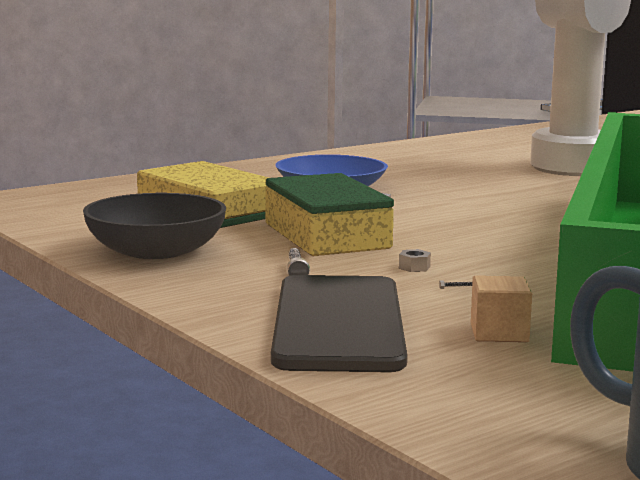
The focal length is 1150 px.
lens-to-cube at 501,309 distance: 63 cm
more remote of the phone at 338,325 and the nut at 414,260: the nut
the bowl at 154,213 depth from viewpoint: 84 cm
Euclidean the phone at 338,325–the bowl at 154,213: 26 cm
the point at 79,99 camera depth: 398 cm
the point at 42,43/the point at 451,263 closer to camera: the point at 451,263
